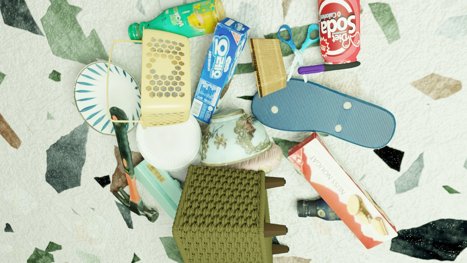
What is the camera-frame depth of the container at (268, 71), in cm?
68.2
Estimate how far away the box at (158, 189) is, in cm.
84.6
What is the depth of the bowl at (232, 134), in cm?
71.9
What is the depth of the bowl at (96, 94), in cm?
79.9
